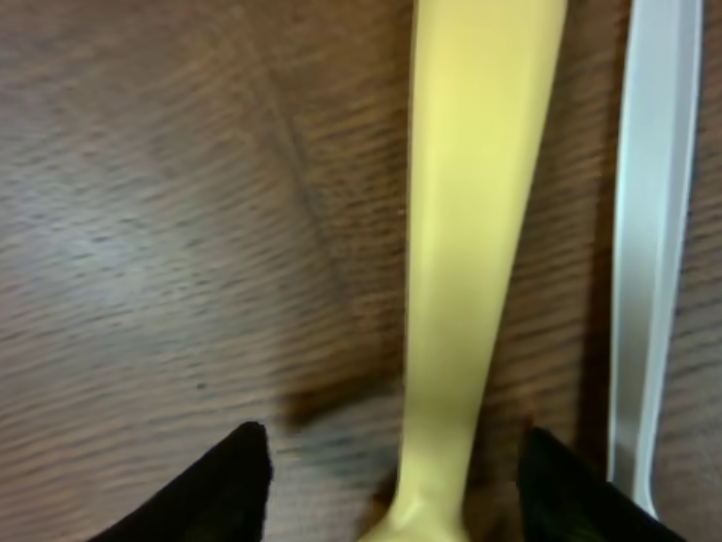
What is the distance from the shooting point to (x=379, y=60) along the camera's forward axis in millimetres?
86

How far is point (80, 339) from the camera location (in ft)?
0.365

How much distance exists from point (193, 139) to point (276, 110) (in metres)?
0.017

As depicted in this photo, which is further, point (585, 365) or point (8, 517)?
point (8, 517)

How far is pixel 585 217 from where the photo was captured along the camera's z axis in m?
0.086

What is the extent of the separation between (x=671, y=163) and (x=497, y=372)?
4.9cm

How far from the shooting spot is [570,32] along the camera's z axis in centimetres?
7.9

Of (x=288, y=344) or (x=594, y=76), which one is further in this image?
(x=288, y=344)

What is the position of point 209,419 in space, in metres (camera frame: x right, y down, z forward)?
(-0.033, 0.033, 0.110)

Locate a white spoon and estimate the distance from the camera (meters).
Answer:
(653,226), 0.083 meters

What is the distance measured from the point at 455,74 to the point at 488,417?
2.59 inches

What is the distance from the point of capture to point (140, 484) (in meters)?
0.118

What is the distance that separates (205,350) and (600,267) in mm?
81

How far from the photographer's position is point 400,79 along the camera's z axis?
0.086 metres

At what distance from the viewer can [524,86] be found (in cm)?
7.5

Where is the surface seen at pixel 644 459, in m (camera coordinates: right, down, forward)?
(0.056, 0.037, 0.093)

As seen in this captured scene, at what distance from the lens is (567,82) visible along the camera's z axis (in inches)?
3.19
